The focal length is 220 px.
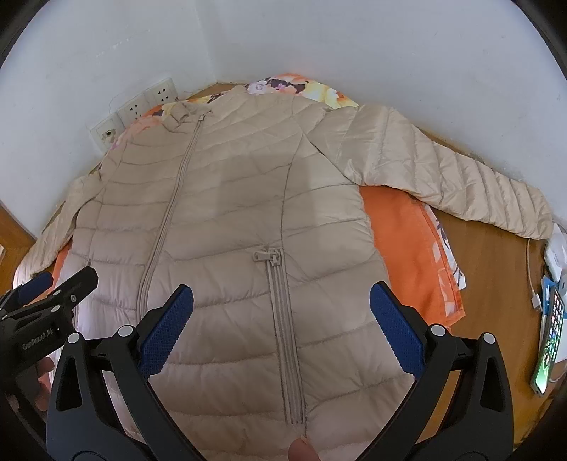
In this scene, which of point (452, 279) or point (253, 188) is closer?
point (452, 279)

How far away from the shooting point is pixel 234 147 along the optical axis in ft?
0.910

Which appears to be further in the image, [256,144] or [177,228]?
[256,144]

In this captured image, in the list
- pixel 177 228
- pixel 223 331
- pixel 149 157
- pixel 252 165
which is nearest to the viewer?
pixel 223 331

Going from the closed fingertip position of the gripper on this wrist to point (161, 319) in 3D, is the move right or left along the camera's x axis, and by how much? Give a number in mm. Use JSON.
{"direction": "left", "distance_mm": 50}

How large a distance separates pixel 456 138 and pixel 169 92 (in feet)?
2.326

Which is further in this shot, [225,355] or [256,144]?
[256,144]

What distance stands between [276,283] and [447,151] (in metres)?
0.314

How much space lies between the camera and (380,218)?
207 mm

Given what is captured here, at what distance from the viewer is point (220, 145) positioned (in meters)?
0.286

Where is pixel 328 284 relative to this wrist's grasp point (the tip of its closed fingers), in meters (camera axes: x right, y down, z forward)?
(0.035, 0.006, 0.027)

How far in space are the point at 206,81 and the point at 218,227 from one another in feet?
1.955

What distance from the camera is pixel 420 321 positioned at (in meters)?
0.069

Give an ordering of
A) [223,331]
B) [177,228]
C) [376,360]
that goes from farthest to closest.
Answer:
[177,228] > [223,331] > [376,360]

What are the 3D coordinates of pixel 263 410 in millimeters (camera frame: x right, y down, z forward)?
(-12, 127, 110)

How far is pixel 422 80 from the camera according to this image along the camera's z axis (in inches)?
9.56

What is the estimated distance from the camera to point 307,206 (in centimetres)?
20.3

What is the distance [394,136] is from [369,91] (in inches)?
7.33

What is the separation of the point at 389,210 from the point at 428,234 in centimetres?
5.0

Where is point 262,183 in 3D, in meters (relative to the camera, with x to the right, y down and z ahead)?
(-0.020, -0.048, 0.228)

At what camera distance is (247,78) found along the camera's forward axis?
1.605 feet

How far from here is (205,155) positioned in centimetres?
27.9

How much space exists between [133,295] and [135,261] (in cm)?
4.0

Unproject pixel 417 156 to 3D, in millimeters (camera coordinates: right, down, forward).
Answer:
(174, -92, 224)

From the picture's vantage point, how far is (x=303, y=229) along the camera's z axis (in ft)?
0.619

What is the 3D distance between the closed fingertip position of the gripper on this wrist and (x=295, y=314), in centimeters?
3.4

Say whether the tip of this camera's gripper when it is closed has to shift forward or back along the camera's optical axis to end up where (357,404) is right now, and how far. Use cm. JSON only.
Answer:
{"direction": "back", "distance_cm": 2.5}
